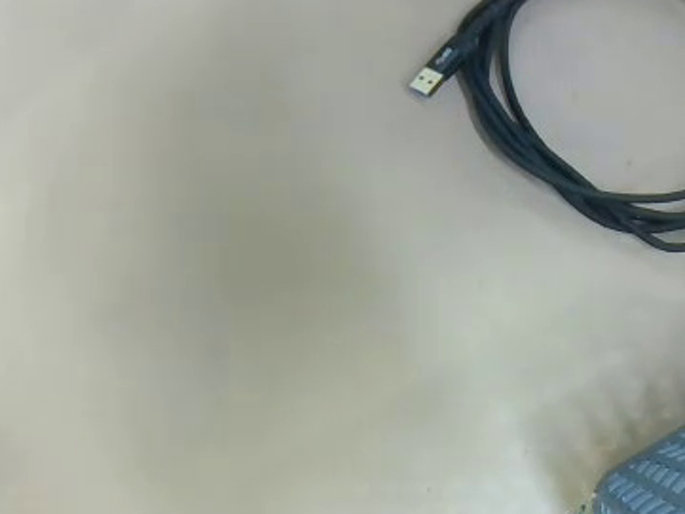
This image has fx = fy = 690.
In camera coordinates, point <594, 442> has a depth of 0.31 metres.
The camera sees point <6, 133> at a depth of 0.33 metres.
The range from the camera to point <515, 209> is 0.32 metres.
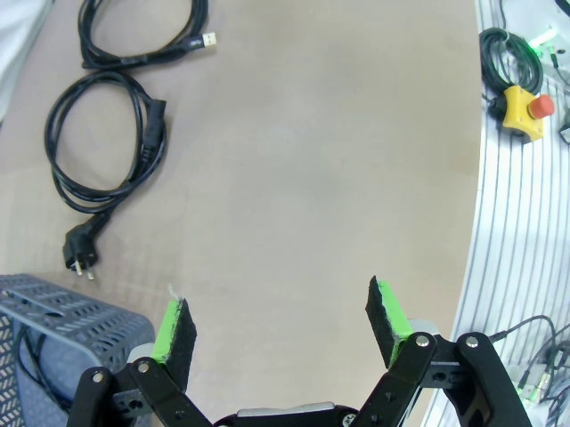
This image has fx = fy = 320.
In camera coordinates, the yellow emergency button located at <521, 110> has a depth of 0.42 metres.
The camera sees point <131, 58> at a depth of 0.29 metres.
The range from the camera to point <162, 310> is 0.30 metres.
